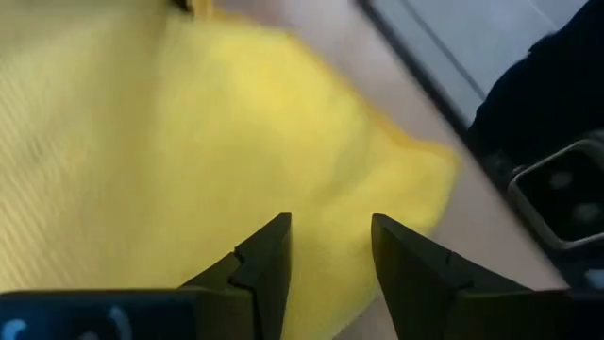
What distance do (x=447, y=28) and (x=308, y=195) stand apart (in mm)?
225

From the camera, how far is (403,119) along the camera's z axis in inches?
7.39

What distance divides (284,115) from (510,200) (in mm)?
137

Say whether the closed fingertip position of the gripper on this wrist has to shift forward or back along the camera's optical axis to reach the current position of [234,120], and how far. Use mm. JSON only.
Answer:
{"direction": "forward", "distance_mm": 29}

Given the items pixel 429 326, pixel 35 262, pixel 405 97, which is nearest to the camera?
pixel 429 326

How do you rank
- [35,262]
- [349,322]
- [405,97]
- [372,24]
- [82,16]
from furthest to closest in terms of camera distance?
[372,24] → [405,97] → [82,16] → [349,322] → [35,262]

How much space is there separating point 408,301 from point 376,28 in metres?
0.211

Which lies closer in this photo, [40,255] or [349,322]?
[40,255]

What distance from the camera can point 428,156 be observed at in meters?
0.165

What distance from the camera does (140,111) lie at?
0.128 metres

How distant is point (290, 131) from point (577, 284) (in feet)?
0.563

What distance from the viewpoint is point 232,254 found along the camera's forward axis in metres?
0.074

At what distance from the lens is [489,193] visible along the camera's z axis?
178 mm

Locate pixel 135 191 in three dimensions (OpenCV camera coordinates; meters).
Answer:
(-0.064, 0.007, 0.114)

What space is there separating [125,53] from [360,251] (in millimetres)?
135

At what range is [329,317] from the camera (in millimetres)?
111

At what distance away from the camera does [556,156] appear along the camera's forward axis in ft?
0.490

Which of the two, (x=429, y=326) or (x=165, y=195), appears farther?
(x=165, y=195)

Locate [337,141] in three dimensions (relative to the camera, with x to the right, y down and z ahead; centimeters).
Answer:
(1.6, -1.5, 14.6)

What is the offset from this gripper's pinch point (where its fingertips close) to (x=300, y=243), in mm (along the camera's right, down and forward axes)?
(-12, 9, 14)

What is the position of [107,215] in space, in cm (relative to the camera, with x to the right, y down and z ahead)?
(-7.0, 1.5, 10.7)

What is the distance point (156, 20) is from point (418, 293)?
0.553 feet

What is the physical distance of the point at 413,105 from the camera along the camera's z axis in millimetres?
198

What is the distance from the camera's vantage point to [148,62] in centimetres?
14.1

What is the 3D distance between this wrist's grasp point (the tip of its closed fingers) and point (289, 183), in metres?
0.033

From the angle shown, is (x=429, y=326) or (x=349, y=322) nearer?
(x=429, y=326)

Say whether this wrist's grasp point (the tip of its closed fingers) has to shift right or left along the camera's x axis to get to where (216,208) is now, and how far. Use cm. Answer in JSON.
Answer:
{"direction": "left", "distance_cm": 4.5}
